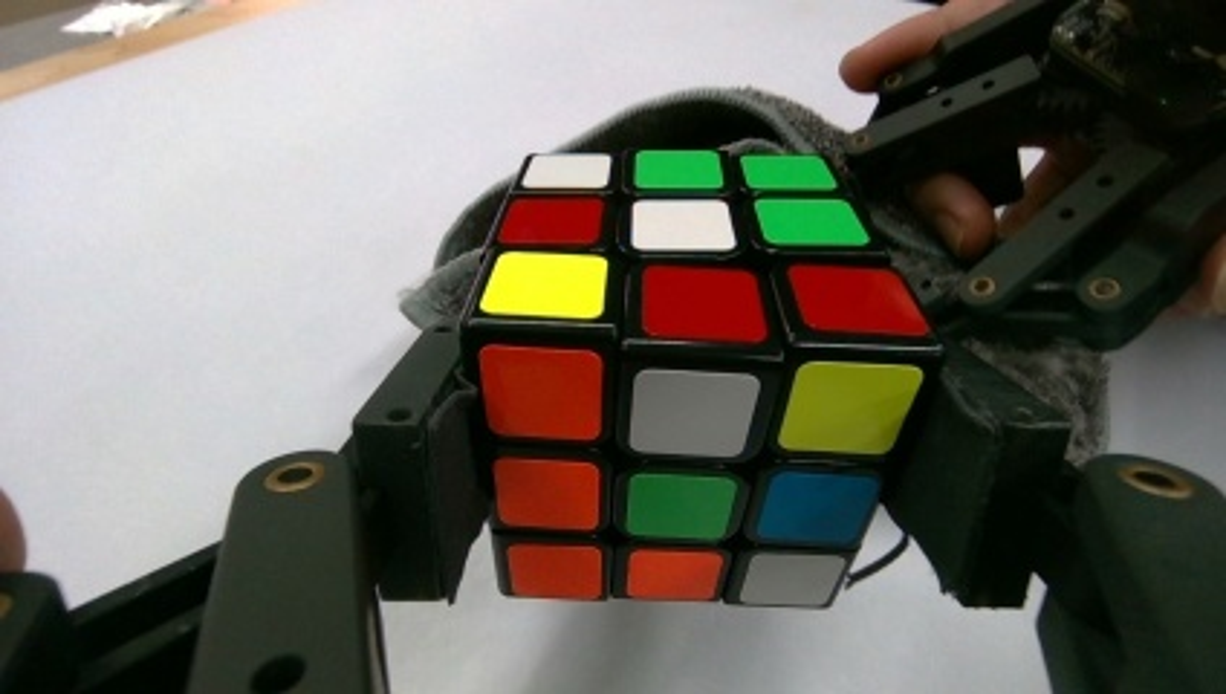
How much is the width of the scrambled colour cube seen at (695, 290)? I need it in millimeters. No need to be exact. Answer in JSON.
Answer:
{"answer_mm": 55}
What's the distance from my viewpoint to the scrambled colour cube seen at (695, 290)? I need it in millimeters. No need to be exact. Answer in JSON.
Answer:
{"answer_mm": 78}
